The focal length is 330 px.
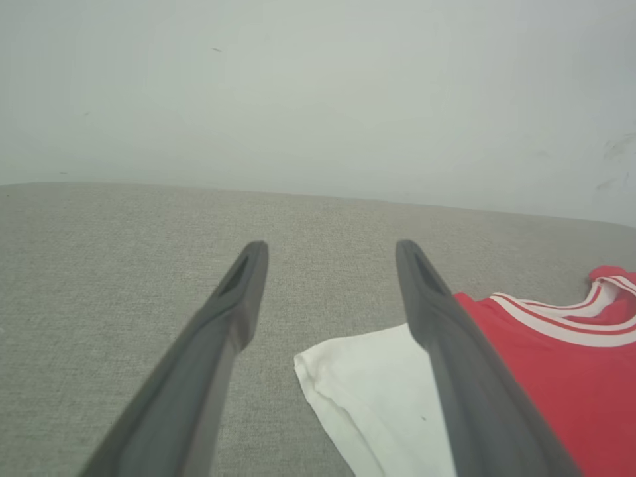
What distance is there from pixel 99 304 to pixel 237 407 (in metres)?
0.135

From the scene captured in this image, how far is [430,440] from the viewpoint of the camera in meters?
0.192

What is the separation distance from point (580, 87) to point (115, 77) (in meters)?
0.825

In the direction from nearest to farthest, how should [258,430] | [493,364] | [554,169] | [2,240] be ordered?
1. [493,364]
2. [258,430]
3. [2,240]
4. [554,169]

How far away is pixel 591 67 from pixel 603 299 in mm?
513

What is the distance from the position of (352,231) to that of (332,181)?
27.0 centimetres

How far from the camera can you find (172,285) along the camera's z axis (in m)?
0.272

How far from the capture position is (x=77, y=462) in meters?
0.167

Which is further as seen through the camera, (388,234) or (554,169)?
(554,169)

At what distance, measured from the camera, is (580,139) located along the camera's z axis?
626 millimetres

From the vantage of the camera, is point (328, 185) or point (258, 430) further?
point (328, 185)

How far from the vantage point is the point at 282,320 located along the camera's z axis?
252 mm

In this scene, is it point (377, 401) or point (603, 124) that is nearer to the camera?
point (377, 401)

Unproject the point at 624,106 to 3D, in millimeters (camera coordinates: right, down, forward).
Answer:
(637, -274, 597)

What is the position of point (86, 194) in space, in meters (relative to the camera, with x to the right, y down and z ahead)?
(-0.272, -0.052, 0.395)

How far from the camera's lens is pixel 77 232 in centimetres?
32.2

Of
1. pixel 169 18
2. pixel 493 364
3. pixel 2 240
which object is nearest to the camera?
pixel 493 364

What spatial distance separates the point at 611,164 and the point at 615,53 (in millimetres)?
245

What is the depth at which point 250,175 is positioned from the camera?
0.604 m

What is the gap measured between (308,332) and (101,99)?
0.518m

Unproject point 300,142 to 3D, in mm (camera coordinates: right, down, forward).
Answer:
(-31, -172, 581)

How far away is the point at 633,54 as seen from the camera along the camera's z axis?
543 mm

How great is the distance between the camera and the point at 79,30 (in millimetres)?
467
